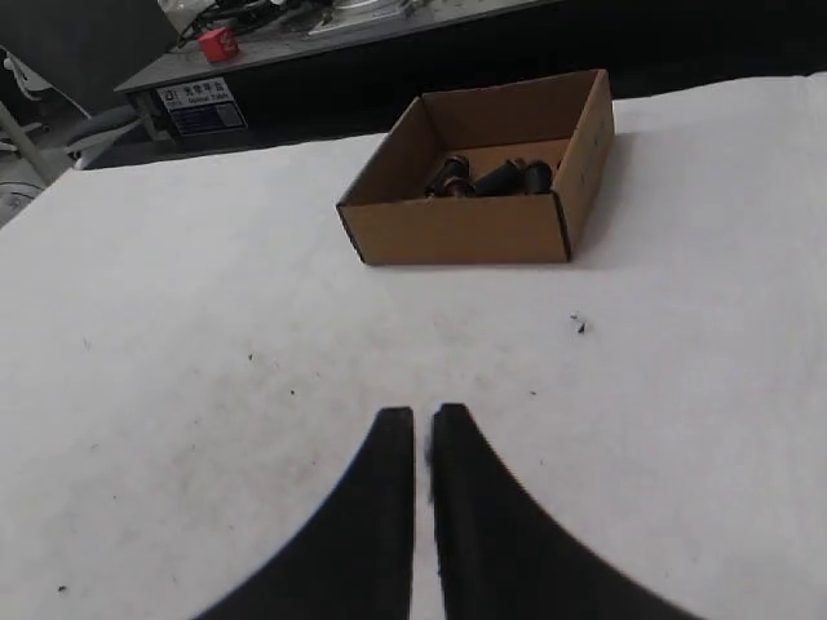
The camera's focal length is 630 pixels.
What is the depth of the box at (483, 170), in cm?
43.9
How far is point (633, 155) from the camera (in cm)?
45.5
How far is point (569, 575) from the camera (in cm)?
7.1
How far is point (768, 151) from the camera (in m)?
0.410
